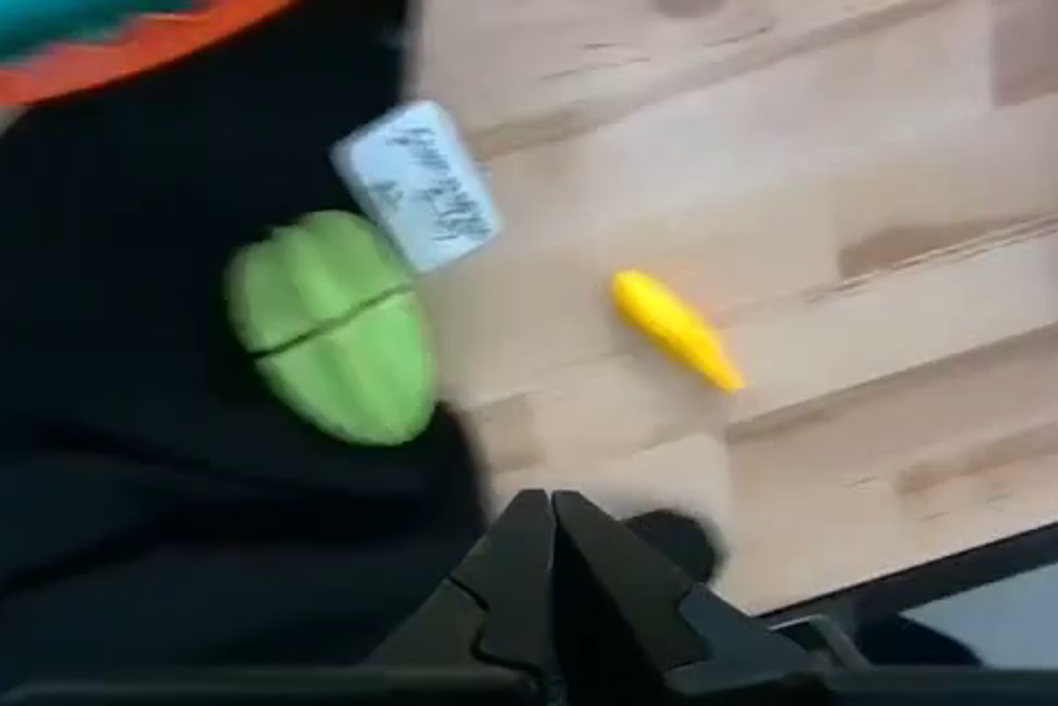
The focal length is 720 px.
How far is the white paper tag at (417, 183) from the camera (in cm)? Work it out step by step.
Actual size ≈ 5.2 cm
Edge pixels: (379, 119), (461, 257)
Size in pixels = sqrt((461 - 379)^2 + (257 - 119)^2) = 161 px
Depth = focal length * actual size / size in pixels = 720 * 5.2 / 161 = 23.3 cm
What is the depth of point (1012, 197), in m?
0.27
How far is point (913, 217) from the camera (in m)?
0.27
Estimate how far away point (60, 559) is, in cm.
24.1
